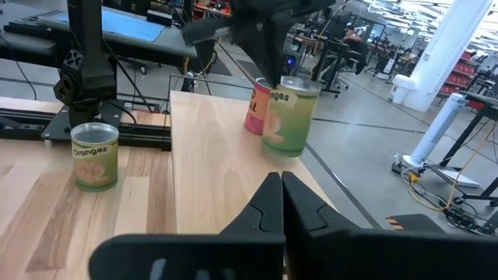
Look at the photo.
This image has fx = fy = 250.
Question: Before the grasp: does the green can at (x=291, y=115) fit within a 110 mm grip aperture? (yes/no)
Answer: Yes

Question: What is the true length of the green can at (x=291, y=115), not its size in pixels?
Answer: 105 mm

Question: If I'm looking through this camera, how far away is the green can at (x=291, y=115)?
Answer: 342 mm

